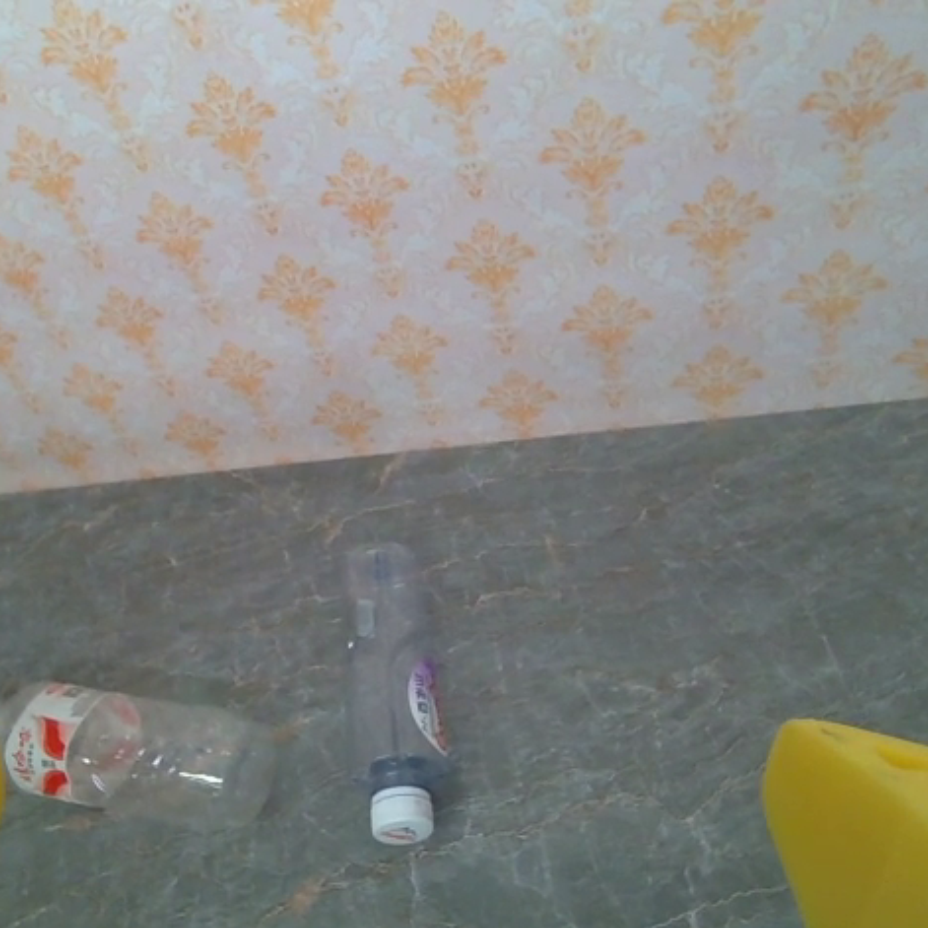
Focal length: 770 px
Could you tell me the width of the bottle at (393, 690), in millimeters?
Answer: The real-world width of the bottle at (393, 690) is close to 51mm.
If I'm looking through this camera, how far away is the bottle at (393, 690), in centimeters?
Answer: From where the picture was taken, the bottle at (393, 690) is about 42.9cm away.
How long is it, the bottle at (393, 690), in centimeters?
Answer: The overall length of the bottle at (393, 690) works out to 18.7cm.
